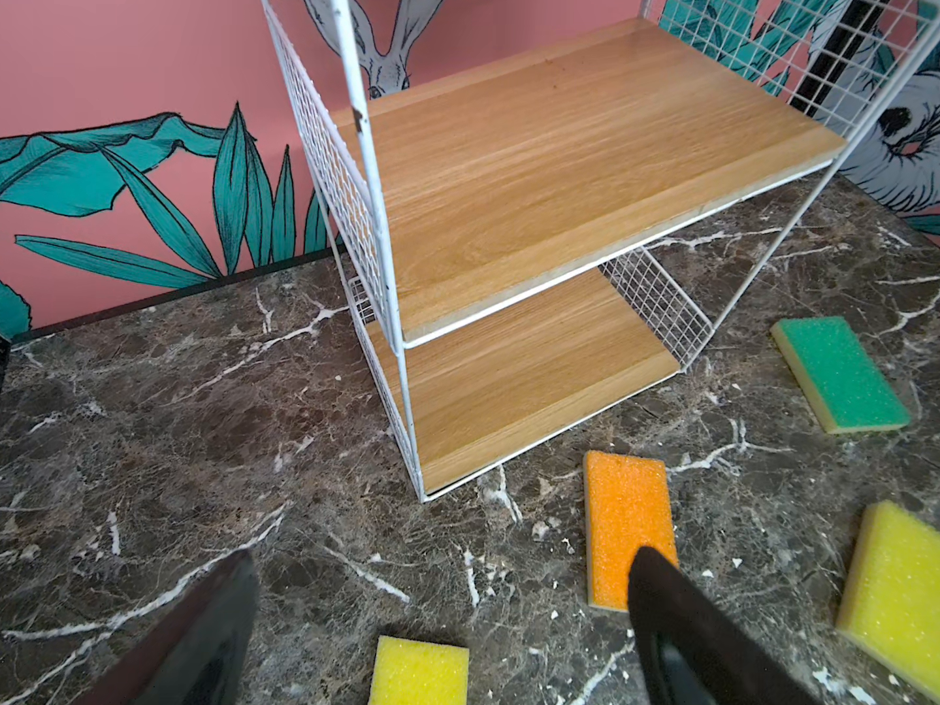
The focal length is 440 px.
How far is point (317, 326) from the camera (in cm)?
51.9
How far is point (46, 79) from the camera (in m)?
0.386
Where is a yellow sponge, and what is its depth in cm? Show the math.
Pixel: (417, 681)
Edges: (372, 680), (466, 685)
Apparent size = √((466 - 372)² + (685 - 680)²) = 94 px
True size ≈ 6.8 cm
Depth = focal length · true size / apparent size = 440 · 6.8 / 94 = 31.8 cm
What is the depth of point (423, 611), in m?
0.358
